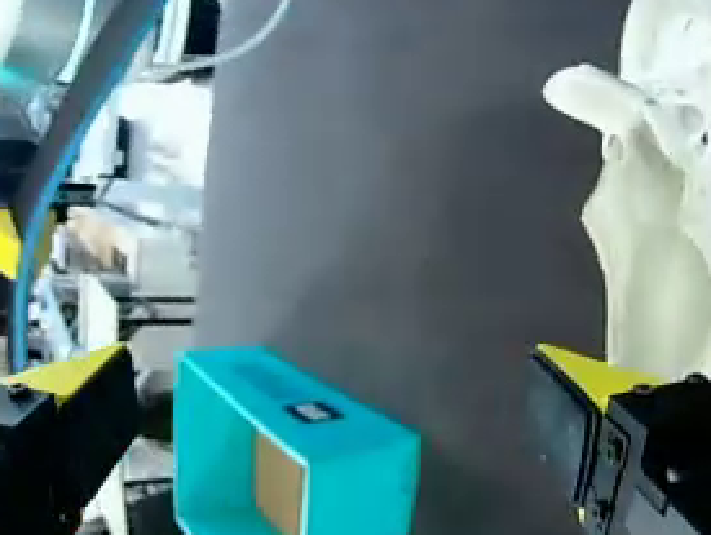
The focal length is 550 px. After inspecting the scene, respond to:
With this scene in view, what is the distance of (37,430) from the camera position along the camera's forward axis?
72 mm

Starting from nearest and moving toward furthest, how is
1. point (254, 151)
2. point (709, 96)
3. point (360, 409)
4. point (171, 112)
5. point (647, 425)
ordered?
1. point (647, 425)
2. point (709, 96)
3. point (360, 409)
4. point (254, 151)
5. point (171, 112)

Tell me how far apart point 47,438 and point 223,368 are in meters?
0.666

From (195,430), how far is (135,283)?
1.927m

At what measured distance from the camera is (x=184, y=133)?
347.0 centimetres

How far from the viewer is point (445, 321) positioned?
53.6 cm

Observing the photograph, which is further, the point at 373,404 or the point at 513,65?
the point at 373,404

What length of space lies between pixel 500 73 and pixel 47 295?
4038mm

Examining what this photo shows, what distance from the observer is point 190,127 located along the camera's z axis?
344.5 cm

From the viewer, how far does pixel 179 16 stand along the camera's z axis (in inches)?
107.42

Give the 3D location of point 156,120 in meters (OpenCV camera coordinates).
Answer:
(-1.425, -1.011, 3.616)

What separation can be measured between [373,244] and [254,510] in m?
0.535

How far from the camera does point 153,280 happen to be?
258.8 centimetres

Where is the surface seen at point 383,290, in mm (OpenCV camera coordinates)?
(31, 26, 611)

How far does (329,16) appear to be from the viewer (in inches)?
27.37

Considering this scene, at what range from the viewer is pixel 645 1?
0.293 metres

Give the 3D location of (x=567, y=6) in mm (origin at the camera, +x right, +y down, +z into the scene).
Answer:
(186, -215, 405)

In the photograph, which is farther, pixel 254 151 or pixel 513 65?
pixel 254 151

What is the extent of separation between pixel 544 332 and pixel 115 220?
9.726 feet

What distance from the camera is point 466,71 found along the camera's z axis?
50.4cm

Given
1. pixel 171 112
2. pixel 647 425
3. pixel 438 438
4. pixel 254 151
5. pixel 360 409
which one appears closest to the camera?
pixel 647 425

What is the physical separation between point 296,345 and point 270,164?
0.282 metres
